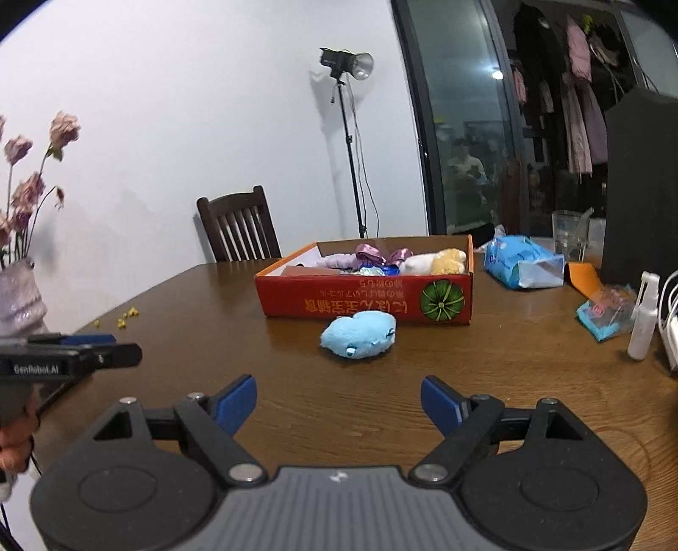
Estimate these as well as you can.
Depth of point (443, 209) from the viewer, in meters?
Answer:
approx. 1.915 meters
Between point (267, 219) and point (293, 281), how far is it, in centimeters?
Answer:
approx. 99.0 centimeters
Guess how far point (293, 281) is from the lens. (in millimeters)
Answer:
approx. 457 millimeters
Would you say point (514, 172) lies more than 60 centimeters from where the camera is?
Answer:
yes
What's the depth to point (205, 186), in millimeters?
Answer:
approx. 1066 millimeters
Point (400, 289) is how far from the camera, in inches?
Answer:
approx. 15.8 inches
